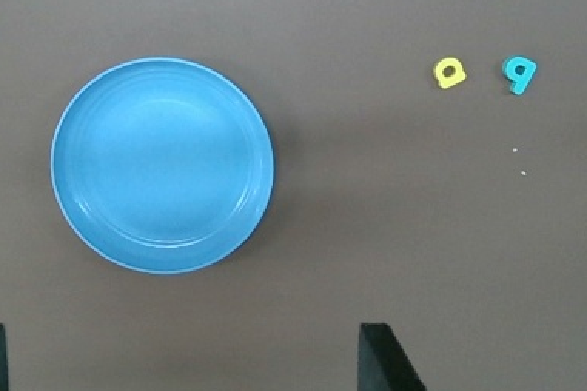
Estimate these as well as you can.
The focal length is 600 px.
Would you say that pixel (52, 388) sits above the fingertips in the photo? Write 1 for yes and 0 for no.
0
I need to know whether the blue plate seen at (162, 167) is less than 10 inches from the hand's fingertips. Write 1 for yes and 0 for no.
0
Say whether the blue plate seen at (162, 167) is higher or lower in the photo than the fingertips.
higher
